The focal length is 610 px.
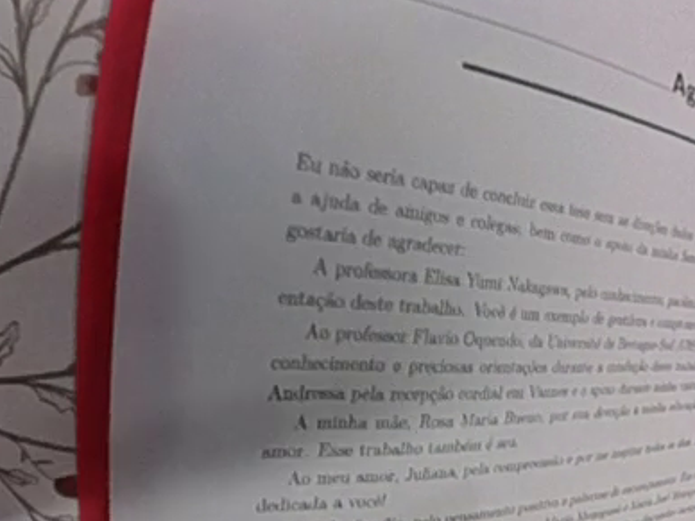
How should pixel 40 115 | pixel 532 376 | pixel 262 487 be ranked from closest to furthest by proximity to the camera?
pixel 40 115
pixel 262 487
pixel 532 376

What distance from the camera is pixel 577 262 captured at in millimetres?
148

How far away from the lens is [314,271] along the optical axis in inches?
4.85

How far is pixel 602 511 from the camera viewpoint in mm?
165

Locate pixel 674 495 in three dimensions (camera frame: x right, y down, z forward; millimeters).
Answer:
(113, 80, 180)

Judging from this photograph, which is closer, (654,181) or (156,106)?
(156,106)

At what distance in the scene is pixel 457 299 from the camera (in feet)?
0.447

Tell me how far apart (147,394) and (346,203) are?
5.5 centimetres

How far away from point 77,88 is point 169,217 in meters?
0.030

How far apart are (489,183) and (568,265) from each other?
0.104ft

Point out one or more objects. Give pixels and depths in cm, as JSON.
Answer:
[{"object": "files", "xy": [468, 317], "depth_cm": 13.8}]

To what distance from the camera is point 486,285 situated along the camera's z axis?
13.9cm

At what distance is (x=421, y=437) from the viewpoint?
13.7 cm

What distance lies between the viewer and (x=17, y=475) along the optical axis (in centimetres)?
10.5

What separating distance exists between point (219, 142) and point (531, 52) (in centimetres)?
7.7

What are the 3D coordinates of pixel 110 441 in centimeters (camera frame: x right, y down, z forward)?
(-4.7, 3.5, 11.1)

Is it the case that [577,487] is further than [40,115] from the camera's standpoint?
Yes

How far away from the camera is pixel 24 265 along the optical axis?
0.101 m
